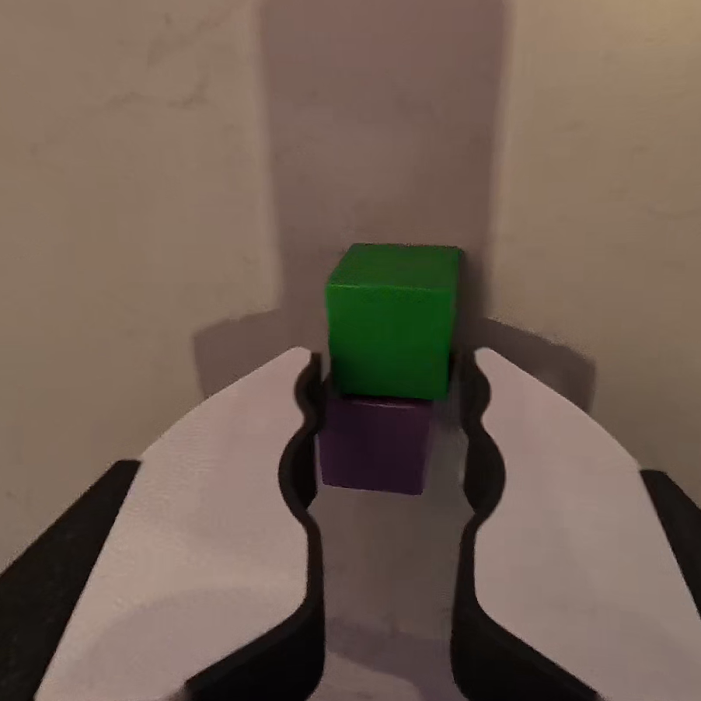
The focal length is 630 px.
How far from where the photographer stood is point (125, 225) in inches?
6.23

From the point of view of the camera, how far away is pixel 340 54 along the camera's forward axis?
0.129 meters

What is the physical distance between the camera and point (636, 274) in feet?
0.437

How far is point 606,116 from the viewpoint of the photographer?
0.121 m

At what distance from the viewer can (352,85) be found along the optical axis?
13.1cm

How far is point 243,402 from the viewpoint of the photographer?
0.357ft

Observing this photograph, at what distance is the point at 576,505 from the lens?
8.4 centimetres
